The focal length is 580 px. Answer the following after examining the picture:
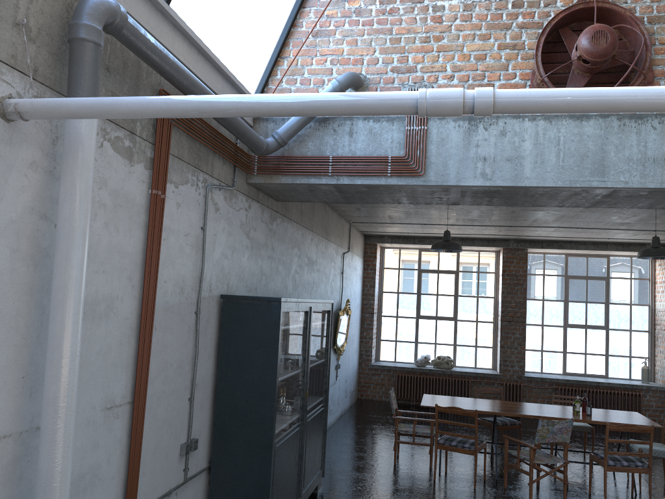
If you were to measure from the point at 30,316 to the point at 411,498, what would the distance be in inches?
212

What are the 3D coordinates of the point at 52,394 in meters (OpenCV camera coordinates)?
(-1.31, 0.68, 2.71)

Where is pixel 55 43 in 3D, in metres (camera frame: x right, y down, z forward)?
(-1.43, -1.06, 2.97)

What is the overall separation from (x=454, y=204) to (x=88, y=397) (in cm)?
432

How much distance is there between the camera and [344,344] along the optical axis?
1127 centimetres

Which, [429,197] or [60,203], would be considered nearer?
[60,203]

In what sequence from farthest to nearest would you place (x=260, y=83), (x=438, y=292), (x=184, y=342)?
(x=438, y=292) → (x=260, y=83) → (x=184, y=342)

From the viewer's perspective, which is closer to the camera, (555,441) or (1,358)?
(1,358)

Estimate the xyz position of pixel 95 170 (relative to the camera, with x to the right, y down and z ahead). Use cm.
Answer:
(-138, -46, 334)

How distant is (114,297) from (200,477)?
2.16 metres

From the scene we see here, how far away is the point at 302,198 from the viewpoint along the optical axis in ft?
21.4

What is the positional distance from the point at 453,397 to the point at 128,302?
21.0 ft

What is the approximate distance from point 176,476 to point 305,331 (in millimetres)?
2043

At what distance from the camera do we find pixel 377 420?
37.1 feet

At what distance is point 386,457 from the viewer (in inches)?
338

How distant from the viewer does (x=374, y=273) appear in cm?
1383

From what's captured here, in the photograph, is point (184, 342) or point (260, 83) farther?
point (260, 83)

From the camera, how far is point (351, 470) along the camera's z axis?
25.8 feet

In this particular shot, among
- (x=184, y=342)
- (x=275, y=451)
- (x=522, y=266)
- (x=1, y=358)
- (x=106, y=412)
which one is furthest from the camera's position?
(x=522, y=266)

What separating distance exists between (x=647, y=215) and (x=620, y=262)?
481cm

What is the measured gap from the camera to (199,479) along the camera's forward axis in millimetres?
4934

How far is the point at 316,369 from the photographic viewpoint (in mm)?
6667

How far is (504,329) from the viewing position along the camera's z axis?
517 inches
